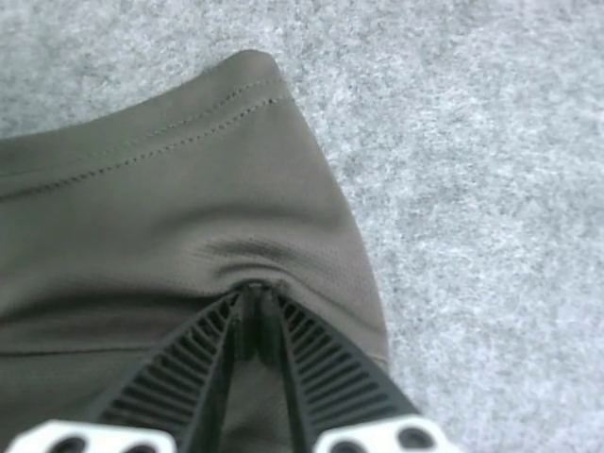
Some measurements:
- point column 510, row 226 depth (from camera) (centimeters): 13
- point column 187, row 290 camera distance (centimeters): 12
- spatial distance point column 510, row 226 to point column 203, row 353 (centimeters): 10
